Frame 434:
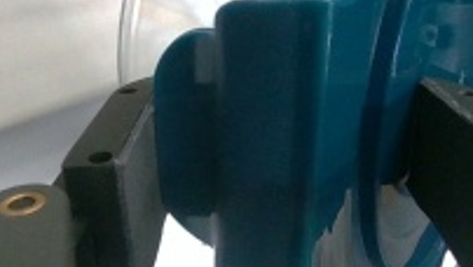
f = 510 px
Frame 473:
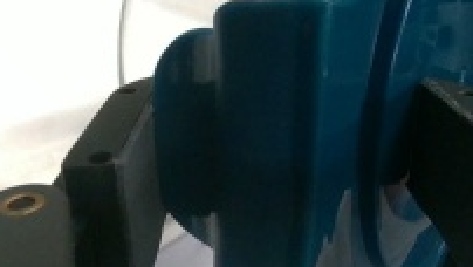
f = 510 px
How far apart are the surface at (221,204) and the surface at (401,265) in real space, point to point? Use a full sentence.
Measured point to point, the surface at (221,204) and the surface at (401,265) are 2.5 inches apart.
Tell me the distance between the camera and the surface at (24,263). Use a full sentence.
The camera sees the surface at (24,263) at a depth of 2.5 inches.
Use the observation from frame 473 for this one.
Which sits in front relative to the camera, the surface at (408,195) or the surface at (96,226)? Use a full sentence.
Between the surface at (408,195) and the surface at (96,226), the one more in the foreground is the surface at (96,226).
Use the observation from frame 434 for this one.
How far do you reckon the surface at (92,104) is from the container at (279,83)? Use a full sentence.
The container at (279,83) lies at a distance from the surface at (92,104) of about 10.9 inches.
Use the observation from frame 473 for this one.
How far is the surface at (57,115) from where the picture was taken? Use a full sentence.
The surface at (57,115) has a depth from the camera of 15.7 inches.
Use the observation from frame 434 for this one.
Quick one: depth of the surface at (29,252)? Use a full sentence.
The photo places the surface at (29,252) at a depth of 2.6 inches.
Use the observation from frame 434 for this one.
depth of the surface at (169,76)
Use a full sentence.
The estimated depth of the surface at (169,76) from the camera is 3.8 inches.
